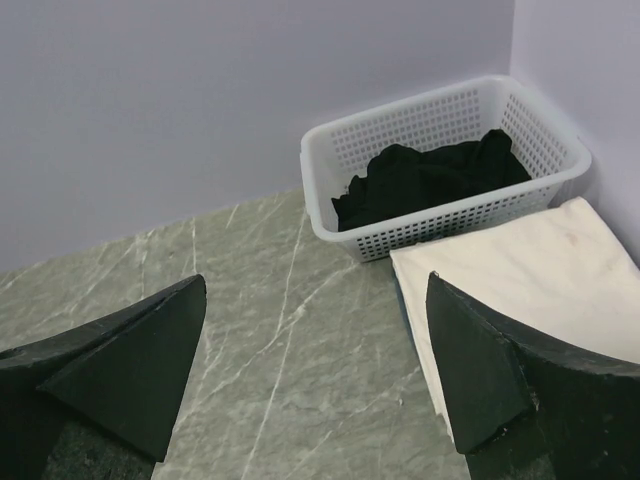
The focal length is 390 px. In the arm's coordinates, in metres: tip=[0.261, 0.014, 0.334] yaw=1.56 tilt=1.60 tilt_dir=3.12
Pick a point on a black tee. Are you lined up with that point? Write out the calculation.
Black tee: pixel (430, 180)
Where the gripper would land if lowered vertically: (416, 471)
Error right in the picture: about 0.075 m
Error up in the picture: about 0.338 m
Picture right, in the arm's axes = (cos(yaw), sin(yaw)) = (cos(1.56), sin(1.56)) = (0.011, 1.000)
Picture up, in the arm's axes = (-sin(yaw), cos(yaw)) = (-1.000, 0.011)
Move = error right * picture right + error up * picture up = 0.075 * (0.011, 1.000) + 0.338 * (-1.000, 0.011) = (-0.337, 0.079) m
New position = tip + move = (0.261, 0.014) + (-0.337, 0.079) = (-0.076, 0.093) m
Length of the move = sqrt((-0.337)^2 + 0.079^2) = 0.346 m
Lined up (within 0.02 m)? 0.346 >= 0.02, so no
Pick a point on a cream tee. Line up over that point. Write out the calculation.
Cream tee: pixel (520, 264)
Where the gripper would land if lowered vertically: (416, 471)
Error right in the picture: about 0.150 m
Error up in the picture: about 0.190 m
Picture right, in the arm's axes = (cos(yaw), sin(yaw)) = (cos(1.56), sin(1.56)) = (0.011, 1.000)
Picture up, in the arm's axes = (-sin(yaw), cos(yaw)) = (-1.000, 0.011)
Move = error right * picture right + error up * picture up = 0.150 * (0.011, 1.000) + 0.190 * (-1.000, 0.011) = (-0.188, 0.152) m
New position = tip + move = (0.261, 0.014) + (-0.188, 0.152) = (0.073, 0.166) m
Length of the move = sqrt((-0.188)^2 + 0.152^2) = 0.242 m
Lined up before the move (within 0.02 m)? 0.242 >= 0.02, so no
